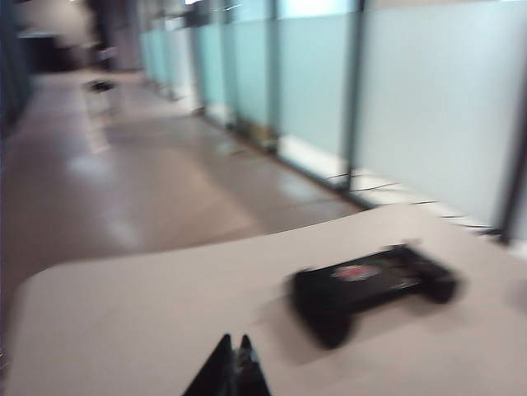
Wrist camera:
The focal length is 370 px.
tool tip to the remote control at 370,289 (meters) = 0.413
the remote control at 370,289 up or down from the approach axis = down
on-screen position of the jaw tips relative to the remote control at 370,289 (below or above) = below
